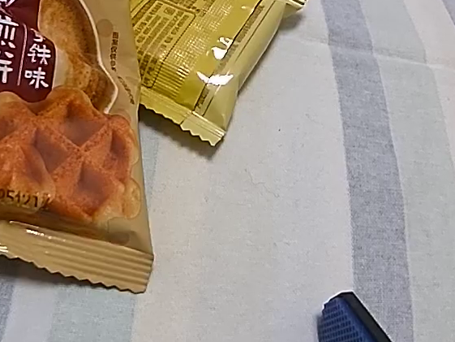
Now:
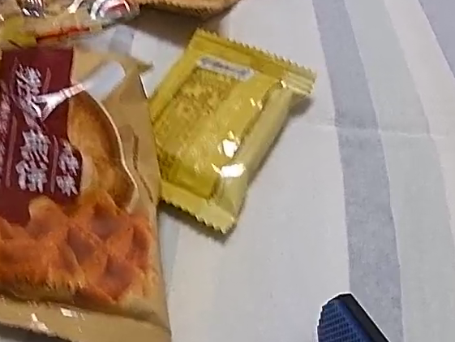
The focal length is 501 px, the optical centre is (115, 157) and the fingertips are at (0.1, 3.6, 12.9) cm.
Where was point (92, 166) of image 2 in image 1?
[66, 60]
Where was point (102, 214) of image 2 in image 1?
[76, 115]
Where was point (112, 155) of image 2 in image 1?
[87, 51]
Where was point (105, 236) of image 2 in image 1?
[79, 141]
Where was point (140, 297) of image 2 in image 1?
[119, 214]
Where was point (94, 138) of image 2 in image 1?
[68, 30]
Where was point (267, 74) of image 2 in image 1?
out of view
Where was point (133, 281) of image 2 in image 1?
[111, 195]
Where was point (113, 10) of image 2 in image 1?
out of view
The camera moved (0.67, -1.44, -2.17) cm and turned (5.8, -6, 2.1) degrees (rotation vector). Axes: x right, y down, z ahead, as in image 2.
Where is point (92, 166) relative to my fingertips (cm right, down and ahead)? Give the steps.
Match in image 1: (66, 60)
Lens distortion: small
With the camera's turn undone = (66, 60) rotated by (-5.8, 6, -2.1) degrees = (116, 113)
Shift in y = 113 - 166 = -53 px
Pixels from centre = 113 - 157 = -44 px
Depth = (focal length · move down - pixels from centre · move ahead) / shift = (501 · (-1.44) - (-44) · (-2.17)) / (-53) = (-721.44 - 95.48) / (-53) = -816.92 / (-53) = 15.4 cm
Right of the camera = (x - centre x) · depth / focal length = (92 - 115) · 15.4 / 501 = -0.7 cm
Down from the camera = (y - centre y) · depth / focal length = (166 - 157) · 15.4 / 501 = 0.3 cm
From the fingertips = (right, down, depth) - fingertips = (-0.7, 0.3, 15.4) - (0.1, 3.6, 12.9) = (-0.8, -3.3, 2.5) cm
Between the fingers? no
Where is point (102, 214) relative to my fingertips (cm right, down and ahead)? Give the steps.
Match in image 1: (76, 115)
Lens distortion: small
With the camera's turn undone = (76, 115) rotated by (-5.8, 6, -2.1) degrees = (128, 166)
Shift in y = 166 - 214 = -48 px
Pixels from centre = 166 - 157 = 9 px
Depth = (focal length · move down - pixels from centre · move ahead) / shift = (501 · (-1.44) - 9 · (-2.17)) / (-48) = (-721.44 - (-19.53)) / (-48) = -701.91 / (-48) = 14.6 cm
Right of the camera = (x - centre x) · depth / focal length = (102 - 115) · 14.6 / 501 = -0.4 cm
Down from the camera = (y - centre y) · depth / focal length = (214 - 157) · 14.6 / 501 = 1.7 cm
From the fingertips = (right, down, depth) - fingertips = (-0.4, 1.7, 14.6) - (0.1, 3.6, 12.9) = (-0.5, -1.9, 1.7) cm
Between the fingers? no
